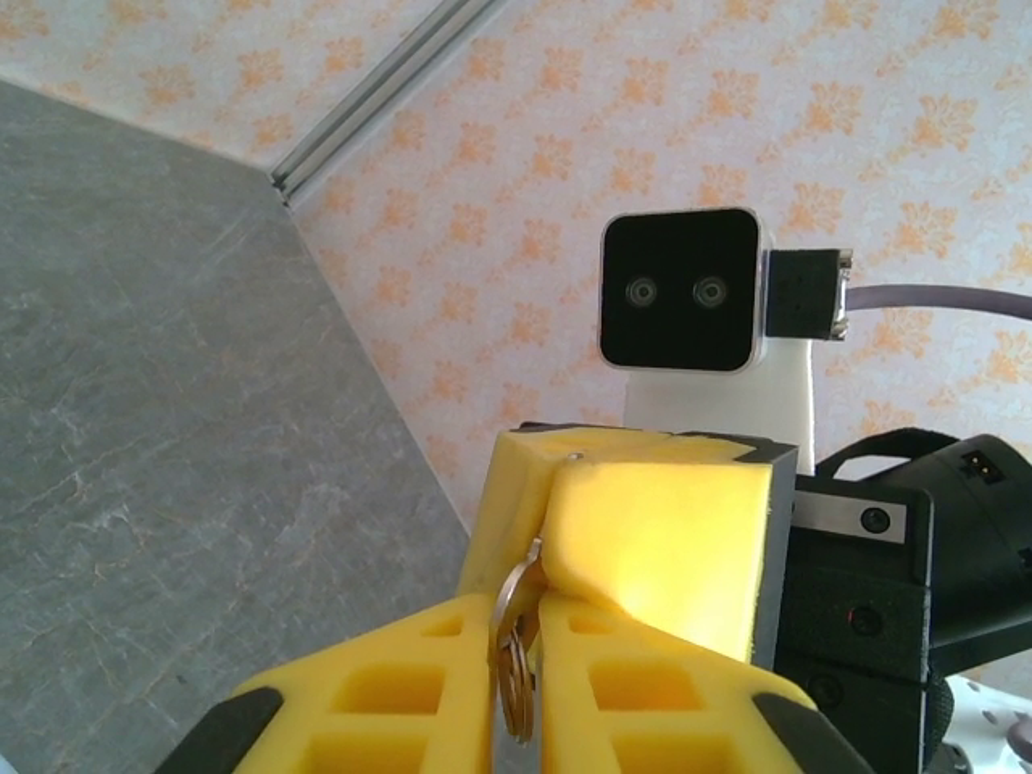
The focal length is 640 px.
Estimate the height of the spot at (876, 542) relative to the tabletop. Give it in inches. approx. 13.8 inches
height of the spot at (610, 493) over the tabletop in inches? approx. 12.9 inches
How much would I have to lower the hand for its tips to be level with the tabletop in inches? approx. 12.0 inches
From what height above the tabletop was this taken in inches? approx. 13.9 inches
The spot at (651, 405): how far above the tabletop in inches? approx. 12.6 inches
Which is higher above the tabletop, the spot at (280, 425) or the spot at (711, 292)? the spot at (711, 292)
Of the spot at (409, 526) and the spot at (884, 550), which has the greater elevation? the spot at (884, 550)
